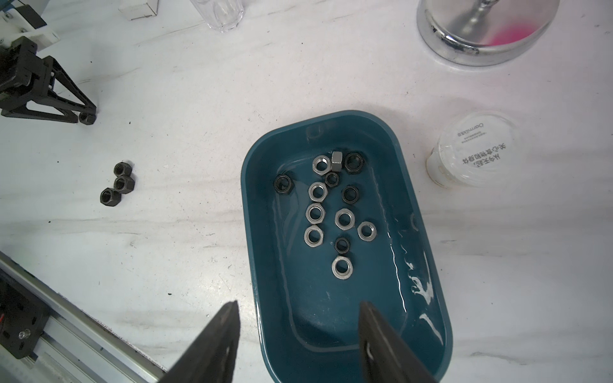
Measured at the fingertips, my distance to the dozen nuts at [344, 219] is 0.177 meters.
